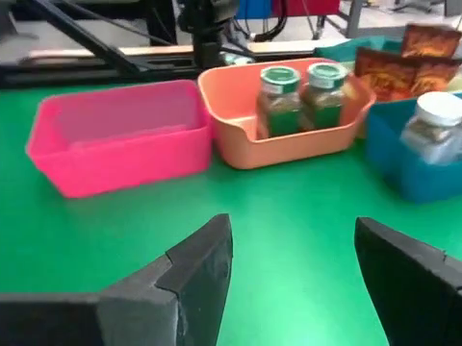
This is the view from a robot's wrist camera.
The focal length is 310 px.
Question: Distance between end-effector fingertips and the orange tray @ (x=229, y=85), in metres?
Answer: 0.365 metres

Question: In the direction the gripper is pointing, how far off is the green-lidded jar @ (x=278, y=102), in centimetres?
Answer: 25.9 centimetres

